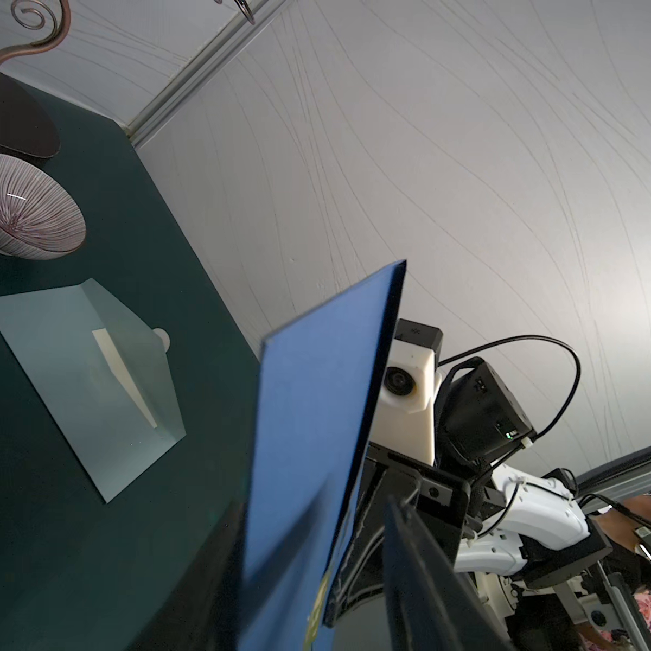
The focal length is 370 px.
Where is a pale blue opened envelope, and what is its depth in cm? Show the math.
Position in the image: (87, 382)
Edges: (55, 288), (159, 457)
Size in pixels = √((159 − 55)² + (457 − 288)²) = 198 px
Physical size ≈ 21.8 cm
Depth = focal length × physical size / size in pixels = 370 × 21.8 / 198 = 40.7 cm
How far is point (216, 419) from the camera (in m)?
0.54
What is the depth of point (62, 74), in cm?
57.7
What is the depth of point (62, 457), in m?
0.34
